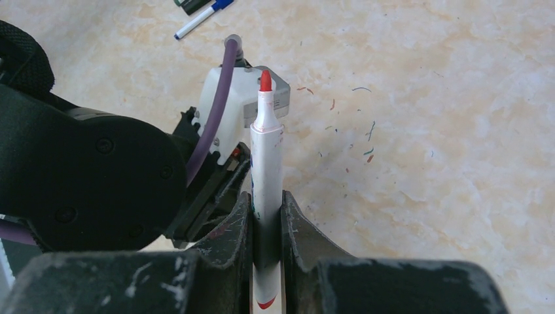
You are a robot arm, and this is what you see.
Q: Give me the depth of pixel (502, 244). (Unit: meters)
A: Depth: 0.258 m.
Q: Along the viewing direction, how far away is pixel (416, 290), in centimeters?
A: It's 3.2 cm away.
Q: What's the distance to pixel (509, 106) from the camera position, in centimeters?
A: Its depth is about 29.1 cm.
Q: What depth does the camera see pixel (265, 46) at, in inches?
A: Around 15.2 in.
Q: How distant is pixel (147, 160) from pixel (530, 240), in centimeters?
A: Around 32.4 cm, point to point.
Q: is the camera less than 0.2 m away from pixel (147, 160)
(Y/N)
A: Y
